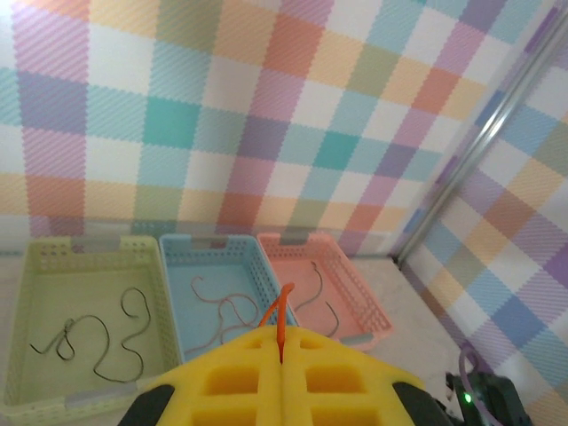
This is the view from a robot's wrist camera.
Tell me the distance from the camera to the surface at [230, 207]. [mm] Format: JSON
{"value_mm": 764}

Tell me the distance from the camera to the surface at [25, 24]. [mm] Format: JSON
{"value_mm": 458}

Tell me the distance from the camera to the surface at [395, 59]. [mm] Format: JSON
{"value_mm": 667}

